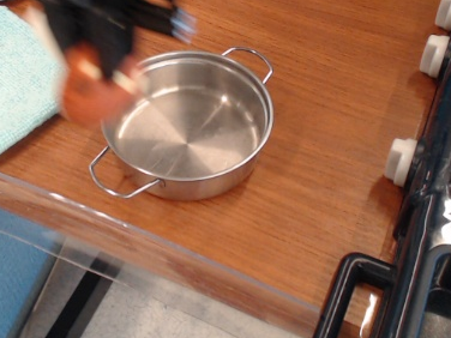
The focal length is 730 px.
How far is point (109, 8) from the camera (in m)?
0.33
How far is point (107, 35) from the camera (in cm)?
34.4
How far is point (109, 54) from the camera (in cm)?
35.4
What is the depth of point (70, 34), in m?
0.37
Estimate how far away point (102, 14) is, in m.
0.34
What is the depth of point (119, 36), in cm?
34.7
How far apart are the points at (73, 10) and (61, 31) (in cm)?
1.3
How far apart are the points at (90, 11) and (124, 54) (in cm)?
4.4
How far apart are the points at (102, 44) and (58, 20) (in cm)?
2.6
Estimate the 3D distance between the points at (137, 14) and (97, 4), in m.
0.02
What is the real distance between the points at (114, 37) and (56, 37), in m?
0.04
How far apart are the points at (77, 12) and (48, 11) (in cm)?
2.3
